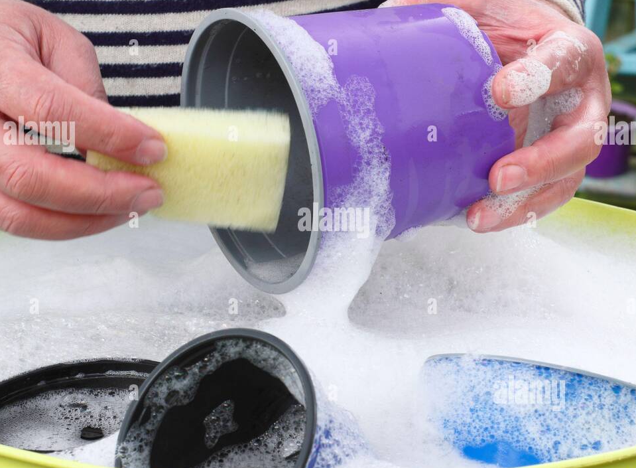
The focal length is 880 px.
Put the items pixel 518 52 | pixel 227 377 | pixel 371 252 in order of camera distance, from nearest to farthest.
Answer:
pixel 227 377, pixel 371 252, pixel 518 52

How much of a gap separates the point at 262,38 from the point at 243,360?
0.25 m

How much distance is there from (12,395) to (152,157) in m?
0.24

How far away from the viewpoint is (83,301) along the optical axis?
0.92m

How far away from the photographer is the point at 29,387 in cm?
74

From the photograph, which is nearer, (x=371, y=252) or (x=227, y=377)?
(x=227, y=377)

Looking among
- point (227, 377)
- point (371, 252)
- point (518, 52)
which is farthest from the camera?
point (518, 52)

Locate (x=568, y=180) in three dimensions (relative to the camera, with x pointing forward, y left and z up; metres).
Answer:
(0.88, -0.25, 0.05)

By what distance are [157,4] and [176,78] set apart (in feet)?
0.27

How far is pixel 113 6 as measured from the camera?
0.96 m

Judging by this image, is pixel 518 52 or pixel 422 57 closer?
pixel 422 57

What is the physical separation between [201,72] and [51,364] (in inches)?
12.0

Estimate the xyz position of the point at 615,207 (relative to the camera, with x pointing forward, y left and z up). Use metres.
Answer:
(0.97, -0.33, 0.03)

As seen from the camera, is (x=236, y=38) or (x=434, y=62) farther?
(x=236, y=38)

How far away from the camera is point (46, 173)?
0.66 m

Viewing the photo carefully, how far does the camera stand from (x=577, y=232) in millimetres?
997

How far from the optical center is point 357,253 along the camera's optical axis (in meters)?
0.73

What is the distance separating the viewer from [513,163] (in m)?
0.77

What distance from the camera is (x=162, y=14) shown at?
38.2 inches

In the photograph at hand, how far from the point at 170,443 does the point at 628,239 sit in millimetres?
576

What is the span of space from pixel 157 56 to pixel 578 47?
1.49ft

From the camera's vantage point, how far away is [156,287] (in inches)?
36.8

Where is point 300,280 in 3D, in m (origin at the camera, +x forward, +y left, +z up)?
(0.73, 0.01, -0.04)
